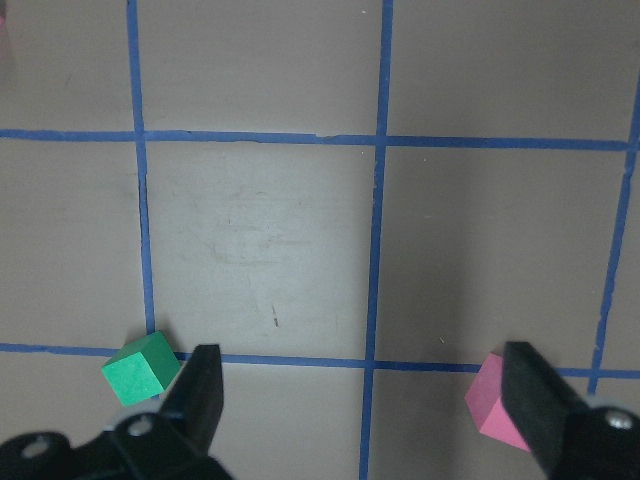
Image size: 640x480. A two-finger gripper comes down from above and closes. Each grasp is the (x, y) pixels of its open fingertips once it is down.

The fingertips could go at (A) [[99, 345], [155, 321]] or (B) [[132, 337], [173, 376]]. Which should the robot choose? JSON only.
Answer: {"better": "B", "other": "slips"}

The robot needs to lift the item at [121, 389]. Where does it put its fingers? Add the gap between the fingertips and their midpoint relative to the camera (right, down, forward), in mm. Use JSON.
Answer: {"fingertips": [[126, 332], [166, 393]], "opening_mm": 80, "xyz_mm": [-192, 132, 495]}

